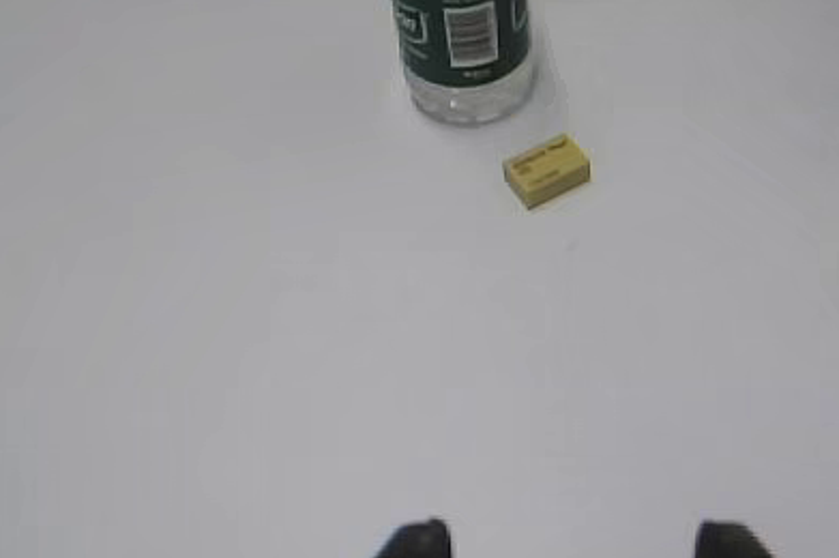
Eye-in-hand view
**How long would the eraser at (541, 172) be if I held it up to a ruler? No need to be exact.**
3 centimetres

**Tell me the width of the eraser at (541, 172) in the real world. No need to be exact.**
2 centimetres

**Estimate depth: the eraser at (541, 172). No need to be exact.**
44 centimetres

